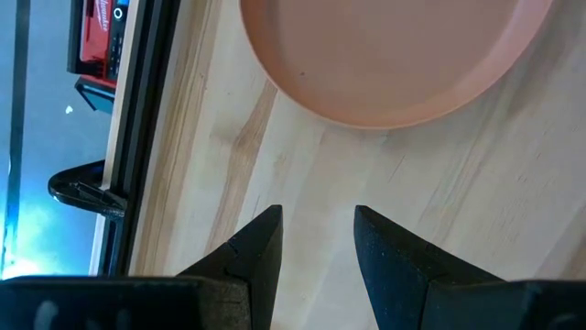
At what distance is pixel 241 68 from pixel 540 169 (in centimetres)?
22.3

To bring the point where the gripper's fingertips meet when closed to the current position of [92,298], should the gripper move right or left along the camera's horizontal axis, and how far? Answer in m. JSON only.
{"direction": "left", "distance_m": 0.034}

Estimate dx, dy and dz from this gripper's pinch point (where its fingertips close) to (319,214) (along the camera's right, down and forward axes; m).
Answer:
(0.009, 0.019, 0.131)

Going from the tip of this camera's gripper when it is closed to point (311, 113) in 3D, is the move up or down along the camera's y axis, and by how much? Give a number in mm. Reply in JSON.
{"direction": "up", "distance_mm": 57}

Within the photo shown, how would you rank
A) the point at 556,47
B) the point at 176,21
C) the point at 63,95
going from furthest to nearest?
the point at 63,95 → the point at 176,21 → the point at 556,47

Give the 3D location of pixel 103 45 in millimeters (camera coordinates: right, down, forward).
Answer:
(-493, -315, 757)

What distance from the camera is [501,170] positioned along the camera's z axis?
0.20m

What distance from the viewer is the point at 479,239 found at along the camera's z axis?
216mm

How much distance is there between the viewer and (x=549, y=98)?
18.7 centimetres

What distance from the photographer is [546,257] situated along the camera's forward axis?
0.681 ft

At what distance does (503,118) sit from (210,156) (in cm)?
21.9

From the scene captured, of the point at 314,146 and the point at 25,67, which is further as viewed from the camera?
the point at 25,67

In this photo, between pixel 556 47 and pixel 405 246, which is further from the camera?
pixel 556 47

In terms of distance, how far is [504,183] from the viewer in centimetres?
20.4

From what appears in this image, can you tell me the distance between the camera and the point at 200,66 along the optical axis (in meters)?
0.24

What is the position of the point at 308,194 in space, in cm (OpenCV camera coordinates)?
(1.1, 2.2, 23.9)

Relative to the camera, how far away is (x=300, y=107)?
0.21 m

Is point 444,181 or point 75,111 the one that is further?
point 75,111

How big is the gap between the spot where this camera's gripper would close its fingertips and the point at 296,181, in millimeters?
130

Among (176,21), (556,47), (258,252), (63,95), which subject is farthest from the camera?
(63,95)

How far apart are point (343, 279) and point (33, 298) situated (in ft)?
0.78

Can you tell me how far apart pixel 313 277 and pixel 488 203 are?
0.481ft

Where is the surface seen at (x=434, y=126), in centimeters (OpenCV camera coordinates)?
(9.8, -2.8, 20.6)

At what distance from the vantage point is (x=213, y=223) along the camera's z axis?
0.27 m

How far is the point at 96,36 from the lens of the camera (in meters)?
0.75

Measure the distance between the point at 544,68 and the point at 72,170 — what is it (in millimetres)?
381

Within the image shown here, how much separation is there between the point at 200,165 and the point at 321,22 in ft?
0.49
